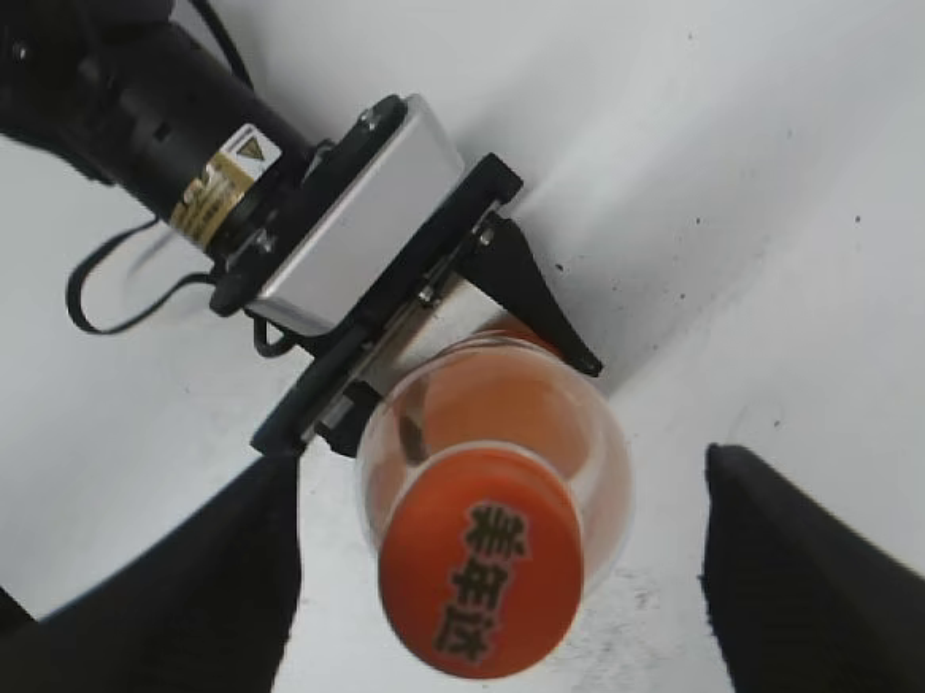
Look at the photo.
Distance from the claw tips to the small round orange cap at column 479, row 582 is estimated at 0.7 inches.
